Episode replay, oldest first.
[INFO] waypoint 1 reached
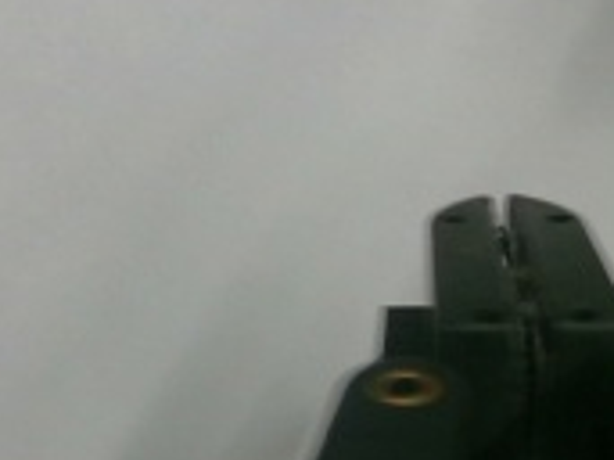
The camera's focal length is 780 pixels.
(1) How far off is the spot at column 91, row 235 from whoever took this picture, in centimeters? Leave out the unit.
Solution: 21.2
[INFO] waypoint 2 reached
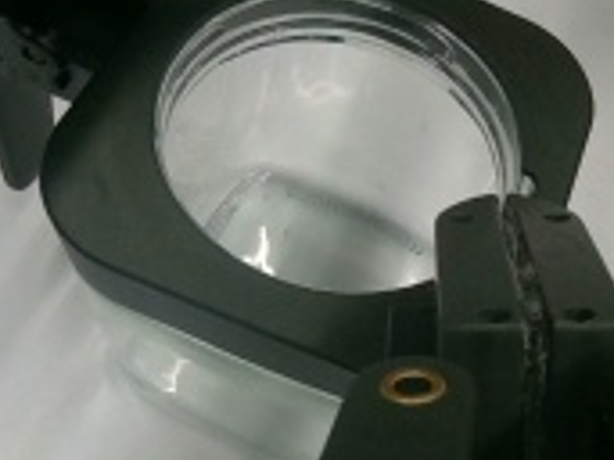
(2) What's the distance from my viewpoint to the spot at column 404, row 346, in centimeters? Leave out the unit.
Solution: 8.9
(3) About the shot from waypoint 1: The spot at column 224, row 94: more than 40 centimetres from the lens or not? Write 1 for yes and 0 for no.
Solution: 0
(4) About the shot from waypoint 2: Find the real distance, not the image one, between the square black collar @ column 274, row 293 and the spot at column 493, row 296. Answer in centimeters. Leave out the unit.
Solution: 3.4
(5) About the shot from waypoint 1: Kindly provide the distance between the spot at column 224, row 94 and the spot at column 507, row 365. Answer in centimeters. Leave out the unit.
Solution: 16.9
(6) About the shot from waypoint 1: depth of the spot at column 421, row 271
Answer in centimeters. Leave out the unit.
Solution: 21.1
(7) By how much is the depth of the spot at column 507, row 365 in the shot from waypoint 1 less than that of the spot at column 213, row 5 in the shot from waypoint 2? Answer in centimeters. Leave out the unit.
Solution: 4.9
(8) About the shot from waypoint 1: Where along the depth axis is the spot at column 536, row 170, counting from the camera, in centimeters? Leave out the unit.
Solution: 22.9
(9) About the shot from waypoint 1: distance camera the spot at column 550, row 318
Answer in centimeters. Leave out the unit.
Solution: 8.2
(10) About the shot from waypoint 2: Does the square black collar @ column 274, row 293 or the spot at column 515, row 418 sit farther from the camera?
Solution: square black collar @ column 274, row 293
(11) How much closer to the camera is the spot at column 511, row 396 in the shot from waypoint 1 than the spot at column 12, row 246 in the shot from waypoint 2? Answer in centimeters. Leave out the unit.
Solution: 11.7
